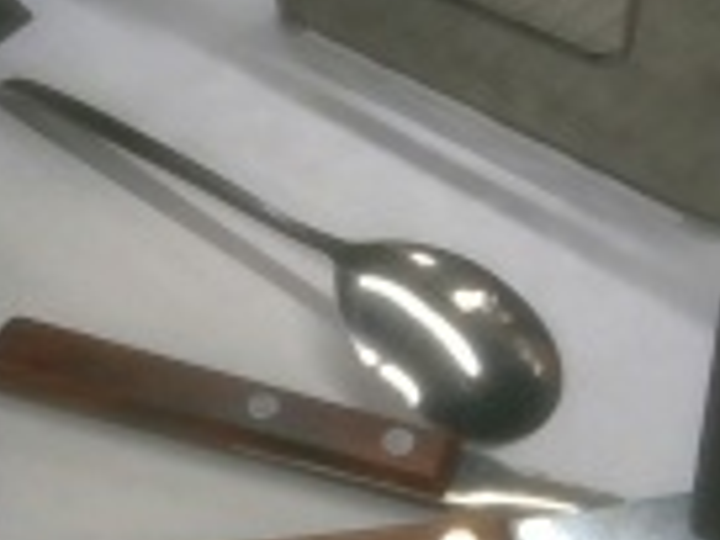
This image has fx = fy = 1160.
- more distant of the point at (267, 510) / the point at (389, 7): the point at (389, 7)
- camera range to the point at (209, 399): 22 cm
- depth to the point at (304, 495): 21 cm
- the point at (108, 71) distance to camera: 32 cm
